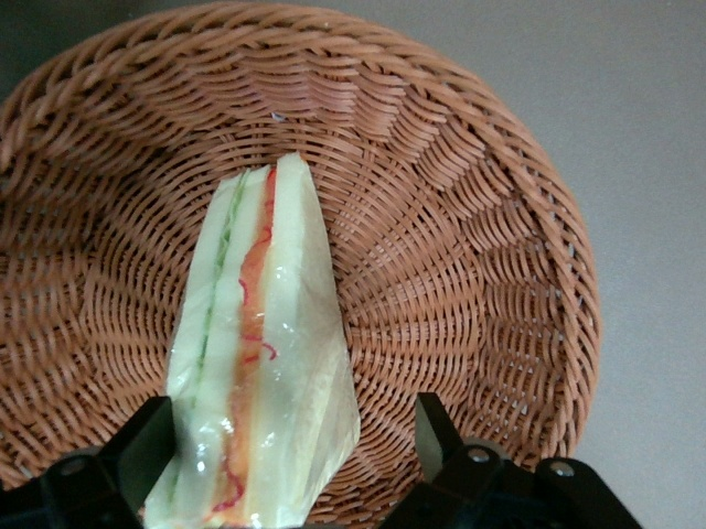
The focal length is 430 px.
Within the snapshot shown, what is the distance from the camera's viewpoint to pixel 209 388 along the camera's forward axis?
5.77 inches

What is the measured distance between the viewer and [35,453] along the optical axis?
215mm

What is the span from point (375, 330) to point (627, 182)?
15.2cm

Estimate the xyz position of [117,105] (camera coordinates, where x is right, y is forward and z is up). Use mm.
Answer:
(-97, 173, 67)

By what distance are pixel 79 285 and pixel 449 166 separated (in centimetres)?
19.7

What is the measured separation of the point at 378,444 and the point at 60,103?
0.223 metres

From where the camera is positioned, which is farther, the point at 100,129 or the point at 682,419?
the point at 682,419

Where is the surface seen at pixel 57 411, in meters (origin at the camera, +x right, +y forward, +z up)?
(-0.158, 0.224, -0.075)

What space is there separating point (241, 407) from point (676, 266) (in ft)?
0.779

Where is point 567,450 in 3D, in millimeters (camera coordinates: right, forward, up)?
(97, 196, -83)

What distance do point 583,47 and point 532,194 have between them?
0.097 meters

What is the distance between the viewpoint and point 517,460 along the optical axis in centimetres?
20.7

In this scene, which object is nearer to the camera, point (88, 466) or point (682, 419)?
point (88, 466)

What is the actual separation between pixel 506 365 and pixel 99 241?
0.216 metres

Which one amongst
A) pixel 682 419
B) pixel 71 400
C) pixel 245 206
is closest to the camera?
pixel 245 206

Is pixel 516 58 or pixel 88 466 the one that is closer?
pixel 88 466

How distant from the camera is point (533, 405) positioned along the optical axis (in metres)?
0.203

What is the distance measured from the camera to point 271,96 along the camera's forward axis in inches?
7.28

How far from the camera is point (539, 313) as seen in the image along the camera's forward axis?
0.633 feet

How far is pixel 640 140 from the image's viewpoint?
21.7 centimetres

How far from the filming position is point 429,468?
0.133m

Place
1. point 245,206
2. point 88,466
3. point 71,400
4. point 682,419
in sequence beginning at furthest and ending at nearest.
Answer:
1. point 682,419
2. point 71,400
3. point 245,206
4. point 88,466

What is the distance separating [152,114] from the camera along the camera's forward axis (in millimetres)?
183
